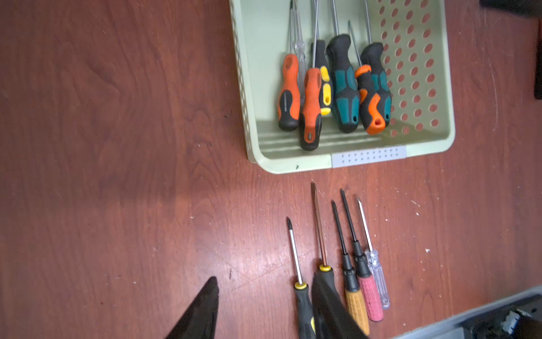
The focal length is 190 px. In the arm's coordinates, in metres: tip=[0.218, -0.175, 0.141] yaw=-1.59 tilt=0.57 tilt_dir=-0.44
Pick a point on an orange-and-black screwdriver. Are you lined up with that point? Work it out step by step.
Orange-and-black screwdriver: pixel (288, 105)
Going straight down, the gripper lands at: (239, 223)
Offset right in the image ≈ 0.053 m
Offset up in the image ≈ 0.126 m
Image right, in the arm's axes = (cos(yaw), sin(yaw)) = (cos(-1.59), sin(-1.59)) = (-0.019, -1.000)
Image up, in the arm's axes = (-sin(yaw), cos(yaw)) = (1.000, -0.019)
Move = offset right × image right + offset up × image up = 0.053 × (-0.019, -1.000) + 0.126 × (1.000, -0.019) = (0.125, -0.055) m
Goal = tip + move = (0.218, -0.175) + (0.125, -0.055) = (0.343, -0.230) m
Length of the move = √(0.125² + (-0.055)²) = 0.137 m
Lined up (within 0.02 m)? 0.137 ≥ 0.02, so no
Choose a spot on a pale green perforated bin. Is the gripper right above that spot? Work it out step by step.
Pale green perforated bin: pixel (407, 24)
Going straight down, the gripper lands at: (239, 223)
Offset right in the image ≈ 0.192 m
Offset up in the image ≈ 0.220 m
Image right, in the arm's axes = (cos(yaw), sin(yaw)) = (cos(-1.59), sin(-1.59)) = (-0.019, -1.000)
Image up, in the arm's axes = (-sin(yaw), cos(yaw)) = (1.000, -0.019)
Move = offset right × image right + offset up × image up = 0.192 × (-0.019, -1.000) + 0.220 × (1.000, -0.019) = (0.216, -0.196) m
Goal = tip + move = (0.218, -0.175) + (0.216, -0.196) = (0.434, -0.371) m
Length of the move = √(0.216² + (-0.196)²) = 0.292 m
Lined up (within 0.02 m)? 0.292 ≥ 0.02, so no
